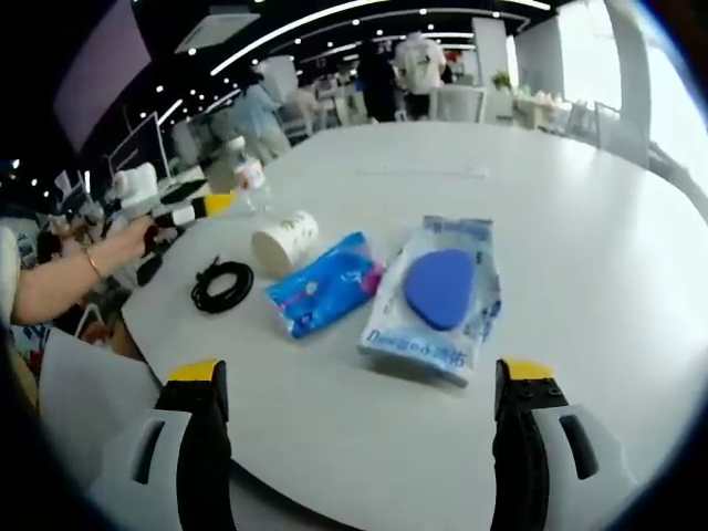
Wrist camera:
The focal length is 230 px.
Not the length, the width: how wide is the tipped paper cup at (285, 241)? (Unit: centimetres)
6.4 centimetres
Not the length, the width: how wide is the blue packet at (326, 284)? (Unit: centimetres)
6.7 centimetres
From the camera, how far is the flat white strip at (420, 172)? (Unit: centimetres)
47.6 centimetres
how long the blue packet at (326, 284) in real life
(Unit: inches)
4.7 inches
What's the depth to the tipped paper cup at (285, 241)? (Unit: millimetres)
284 millimetres
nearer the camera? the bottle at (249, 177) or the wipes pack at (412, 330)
The wipes pack
